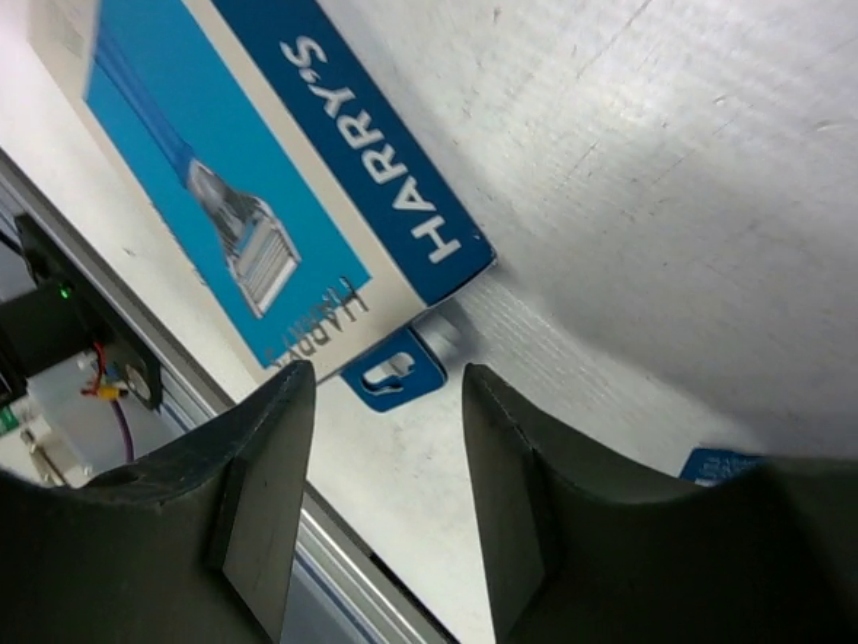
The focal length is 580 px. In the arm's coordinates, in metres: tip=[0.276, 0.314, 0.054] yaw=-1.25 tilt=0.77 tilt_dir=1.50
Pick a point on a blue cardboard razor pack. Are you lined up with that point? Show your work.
Blue cardboard razor pack: pixel (211, 79)
Spot straight below the gripper: (479, 290)
Error right in the image ≈ -0.077 m
Error up in the image ≈ 0.056 m
Image right, in the arm's axes = (cos(yaw), sin(yaw)) = (cos(-1.25), sin(-1.25)) = (0.315, -0.949)
Image up, in the arm's axes = (-sin(yaw), cos(yaw)) = (0.949, 0.315)
Move = error right × image right + error up × image up = -0.077 × (0.315, -0.949) + 0.056 × (0.949, 0.315) = (0.029, 0.091) m
New position = tip + move = (0.276, 0.314) + (0.029, 0.091) = (0.305, 0.405) m
Length of the move = √(0.029² + 0.091²) = 0.096 m
Lined up (within 0.02 m)? 0.096 ≥ 0.02, so no
